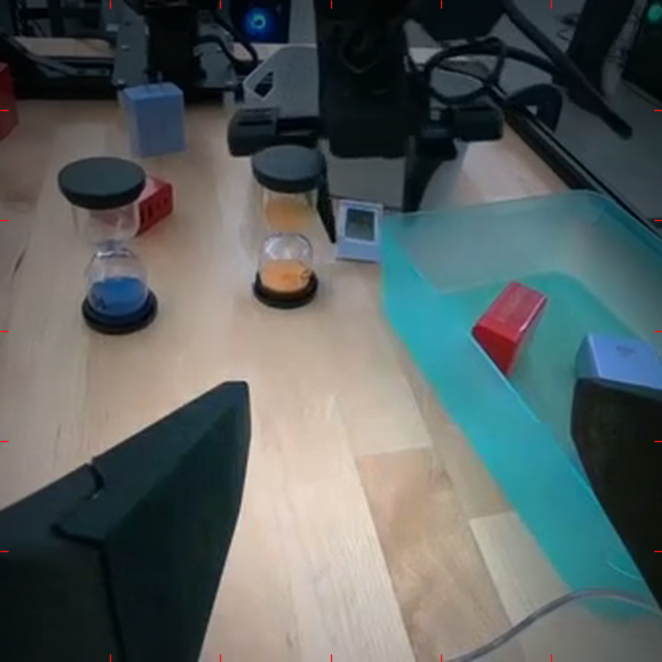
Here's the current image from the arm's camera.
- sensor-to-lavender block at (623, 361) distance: 391 mm
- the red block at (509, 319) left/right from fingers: Right 78 mm
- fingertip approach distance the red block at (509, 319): 258 mm
